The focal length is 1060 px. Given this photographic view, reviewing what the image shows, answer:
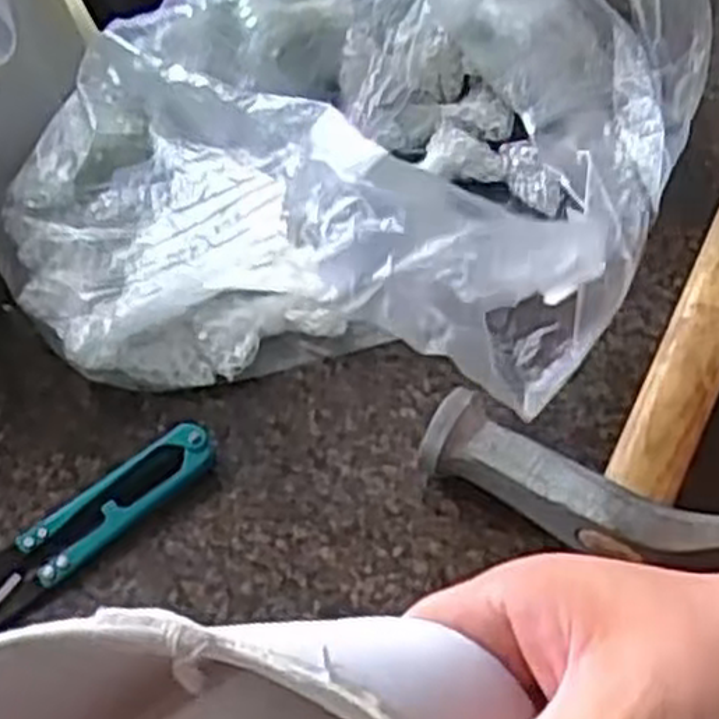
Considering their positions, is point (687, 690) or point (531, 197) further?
point (531, 197)

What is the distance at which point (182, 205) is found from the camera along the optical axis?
15.25 inches

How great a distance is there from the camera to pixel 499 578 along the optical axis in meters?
0.273

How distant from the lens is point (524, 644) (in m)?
0.263

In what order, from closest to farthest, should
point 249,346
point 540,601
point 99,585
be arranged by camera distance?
point 540,601 → point 99,585 → point 249,346

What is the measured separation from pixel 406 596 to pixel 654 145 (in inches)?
7.47

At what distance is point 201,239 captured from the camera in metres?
0.378

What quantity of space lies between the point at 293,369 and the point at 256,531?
0.063 m

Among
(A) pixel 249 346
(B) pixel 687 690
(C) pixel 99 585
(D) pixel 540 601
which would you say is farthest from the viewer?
(A) pixel 249 346

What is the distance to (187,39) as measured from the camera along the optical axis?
1.367 feet

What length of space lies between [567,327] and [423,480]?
0.253 ft

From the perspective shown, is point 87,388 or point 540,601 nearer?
point 540,601

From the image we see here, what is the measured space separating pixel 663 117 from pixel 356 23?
13.3 cm

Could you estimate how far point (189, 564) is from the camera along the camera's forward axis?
1.134ft

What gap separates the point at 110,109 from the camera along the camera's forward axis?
41.1 centimetres

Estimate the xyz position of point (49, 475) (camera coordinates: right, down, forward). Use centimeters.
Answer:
(-10.6, 3.9, 36.8)

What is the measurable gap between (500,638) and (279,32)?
27.2cm

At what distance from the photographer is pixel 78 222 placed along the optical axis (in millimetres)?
392

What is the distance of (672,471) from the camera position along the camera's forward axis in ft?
1.090

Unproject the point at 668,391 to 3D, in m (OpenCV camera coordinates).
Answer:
(0.101, 0.010, 0.348)

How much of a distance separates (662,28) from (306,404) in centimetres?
20.5

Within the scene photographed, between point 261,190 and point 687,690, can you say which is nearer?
point 687,690

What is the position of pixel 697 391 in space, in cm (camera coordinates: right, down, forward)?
(11.1, 1.0, 34.9)
